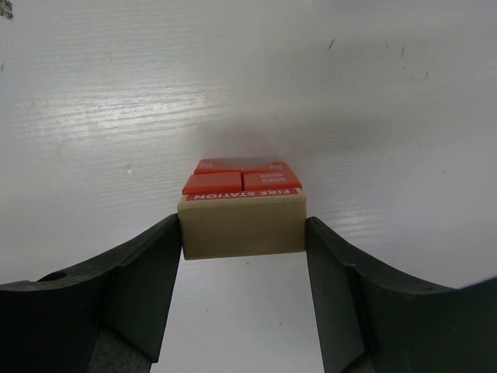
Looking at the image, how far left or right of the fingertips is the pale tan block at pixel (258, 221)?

Just about 0.3 inches right.

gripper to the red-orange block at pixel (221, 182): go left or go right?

The answer is left.

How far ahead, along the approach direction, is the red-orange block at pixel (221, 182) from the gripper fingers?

0.8 inches more.

